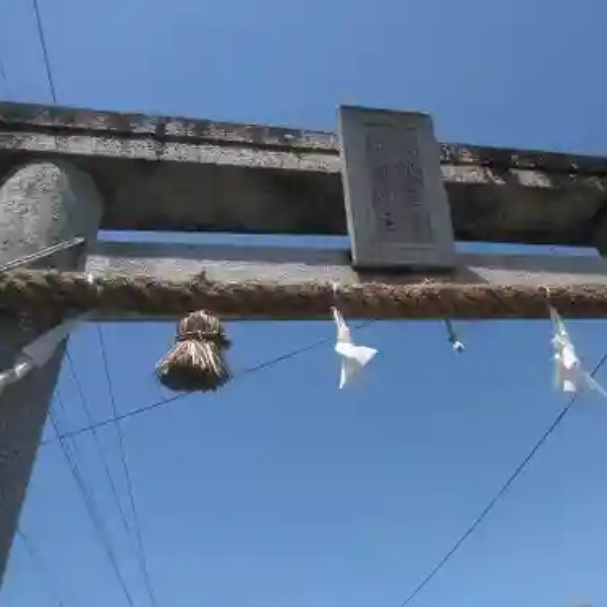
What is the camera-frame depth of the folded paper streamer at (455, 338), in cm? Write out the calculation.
Edges: (444, 320), (462, 352)
Real size across the view ≈ 18.4 cm
Size in the image = √((462 - 444)² + (352 - 320)²) = 37 px
Focal length ≈ 660 px
Distance = focal length · real size / size in the image = 660 · 18.4 / 37 = 328.2 cm
